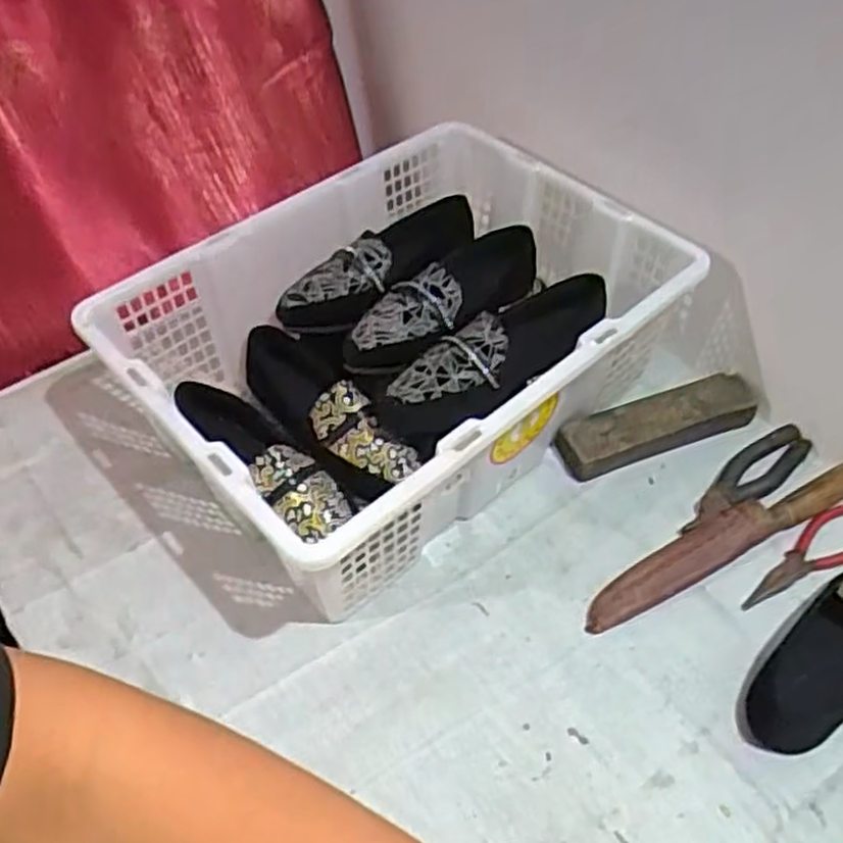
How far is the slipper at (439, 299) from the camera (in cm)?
82.3
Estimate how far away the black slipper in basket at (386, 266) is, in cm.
85.0
